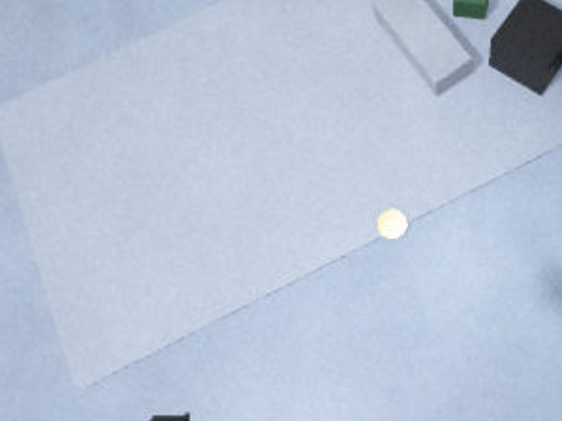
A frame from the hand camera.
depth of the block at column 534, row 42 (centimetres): 40
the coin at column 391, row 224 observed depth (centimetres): 43
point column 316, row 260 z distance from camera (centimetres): 44
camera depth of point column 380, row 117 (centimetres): 46
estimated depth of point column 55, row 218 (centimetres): 49
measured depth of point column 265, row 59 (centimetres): 49
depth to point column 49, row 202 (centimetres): 50
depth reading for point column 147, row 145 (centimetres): 49
